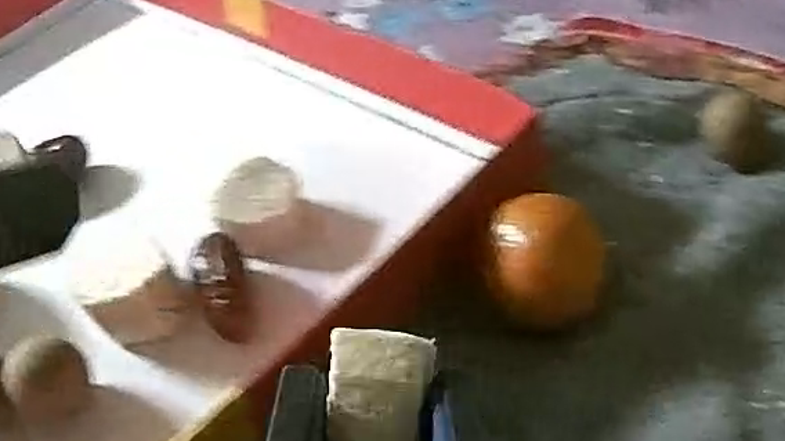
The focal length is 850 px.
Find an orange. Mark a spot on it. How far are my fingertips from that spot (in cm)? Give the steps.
Where the fingertips would meet: pixel (367, 416), depth ≈ 12.9 cm
Orange: pixel (539, 249), depth ≈ 20.3 cm
Forward = object depth − fingertip depth = 20.3 − 12.9 = 7.4 cm
Right of the fingertips ≈ 4.2 cm
Down from the fingertips ≈ -2.0 cm
Distance = √(forward² + right² + down²) = √(7.4² + 4.2² + (-2.0)²) = 8.7 cm
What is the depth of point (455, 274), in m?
0.225
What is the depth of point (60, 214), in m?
0.154
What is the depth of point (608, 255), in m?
0.228
